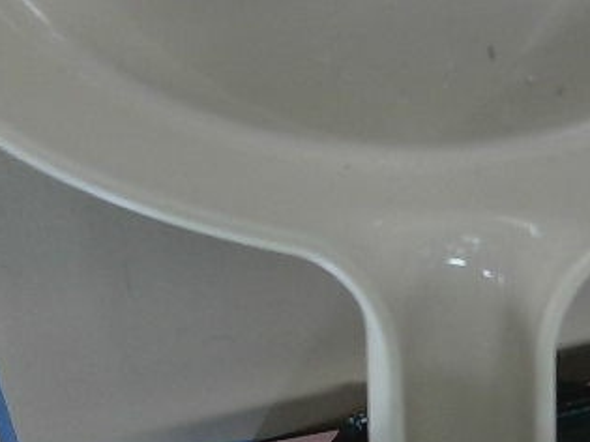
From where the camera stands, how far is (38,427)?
0.443m

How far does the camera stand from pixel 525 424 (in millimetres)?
134

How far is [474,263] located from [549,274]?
13 millimetres

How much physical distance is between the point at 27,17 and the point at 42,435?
0.307m

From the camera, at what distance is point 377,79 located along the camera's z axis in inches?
7.55

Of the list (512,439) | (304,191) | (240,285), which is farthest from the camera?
(240,285)

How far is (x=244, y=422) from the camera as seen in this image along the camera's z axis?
42.1 centimetres

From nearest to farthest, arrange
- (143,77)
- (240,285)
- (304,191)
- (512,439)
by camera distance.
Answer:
(512,439) → (304,191) → (143,77) → (240,285)

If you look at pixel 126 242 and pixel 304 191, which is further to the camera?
pixel 126 242

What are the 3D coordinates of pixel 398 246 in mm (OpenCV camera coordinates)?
(18, 4, 149)

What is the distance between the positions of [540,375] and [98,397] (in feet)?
1.090

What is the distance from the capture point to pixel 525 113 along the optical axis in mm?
186

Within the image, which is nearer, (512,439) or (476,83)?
(512,439)

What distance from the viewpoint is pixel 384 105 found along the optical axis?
190mm

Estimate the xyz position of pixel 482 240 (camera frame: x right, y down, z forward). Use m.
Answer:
(0.032, 0.003, 0.147)

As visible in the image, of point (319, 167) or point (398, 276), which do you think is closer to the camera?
point (398, 276)

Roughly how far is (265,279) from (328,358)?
0.155 ft

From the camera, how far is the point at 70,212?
41.6 cm

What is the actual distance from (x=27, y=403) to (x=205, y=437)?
0.090 metres

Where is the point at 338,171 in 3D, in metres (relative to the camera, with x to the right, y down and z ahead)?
(0.009, -0.010, 0.176)

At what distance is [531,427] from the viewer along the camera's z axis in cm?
13.4

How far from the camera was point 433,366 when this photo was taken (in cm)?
14.0

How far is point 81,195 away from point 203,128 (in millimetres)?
242
